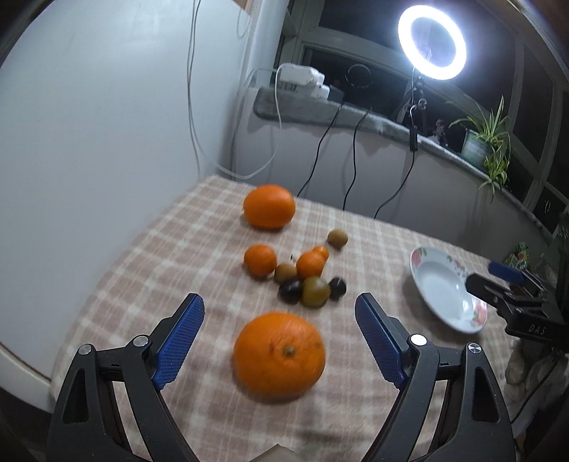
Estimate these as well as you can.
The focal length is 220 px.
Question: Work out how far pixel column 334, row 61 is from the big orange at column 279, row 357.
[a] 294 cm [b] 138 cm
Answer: [b] 138 cm

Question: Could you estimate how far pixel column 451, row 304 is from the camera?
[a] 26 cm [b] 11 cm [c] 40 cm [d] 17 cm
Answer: [a] 26 cm

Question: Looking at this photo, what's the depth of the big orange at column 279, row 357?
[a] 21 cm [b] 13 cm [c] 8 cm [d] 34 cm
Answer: [b] 13 cm

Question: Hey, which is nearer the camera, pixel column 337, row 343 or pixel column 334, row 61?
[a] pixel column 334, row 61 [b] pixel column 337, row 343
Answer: [b] pixel column 337, row 343

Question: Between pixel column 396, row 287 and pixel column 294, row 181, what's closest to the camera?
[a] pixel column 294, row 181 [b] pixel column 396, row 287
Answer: [b] pixel column 396, row 287

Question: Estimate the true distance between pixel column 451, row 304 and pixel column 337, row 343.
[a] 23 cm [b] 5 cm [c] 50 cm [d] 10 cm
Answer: [a] 23 cm

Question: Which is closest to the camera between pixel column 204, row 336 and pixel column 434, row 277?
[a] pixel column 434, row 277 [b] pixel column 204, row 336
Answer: [b] pixel column 204, row 336

